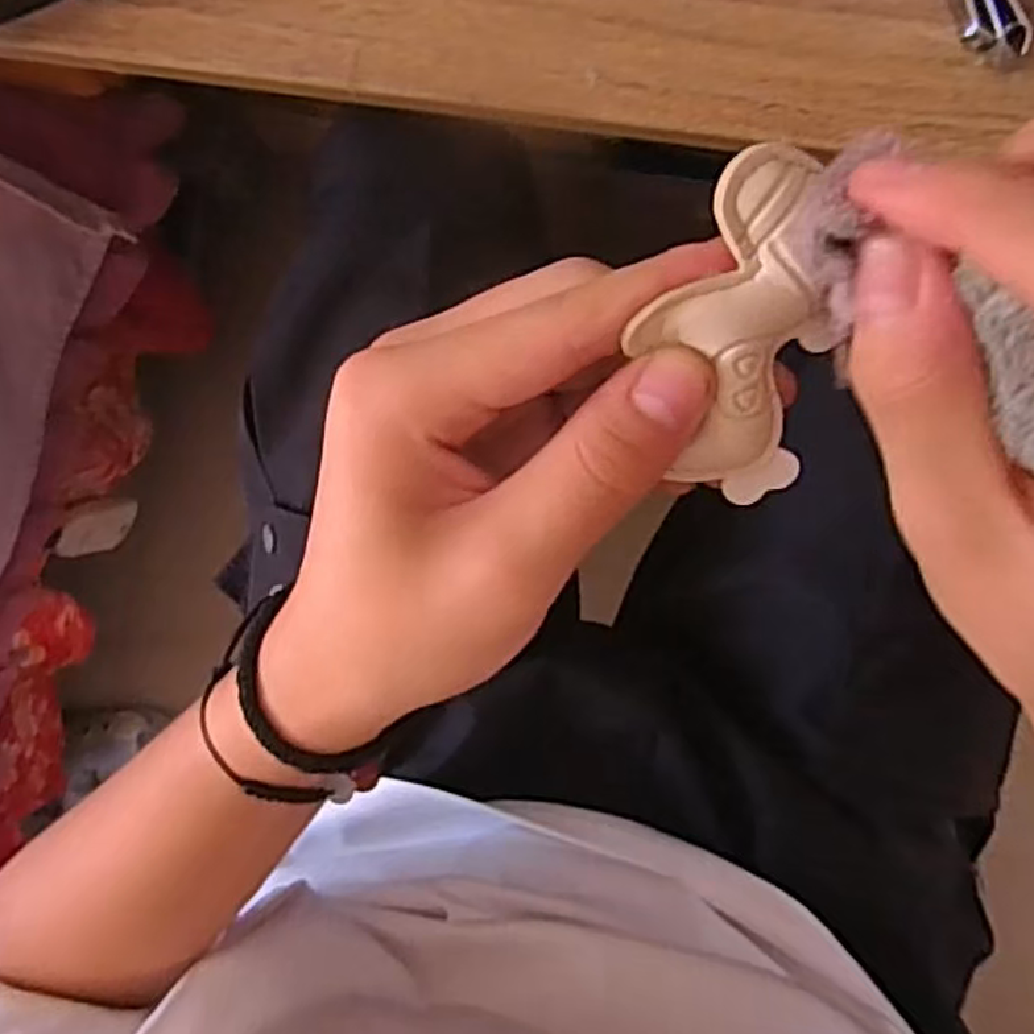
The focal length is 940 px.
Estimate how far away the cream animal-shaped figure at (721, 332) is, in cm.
19.1
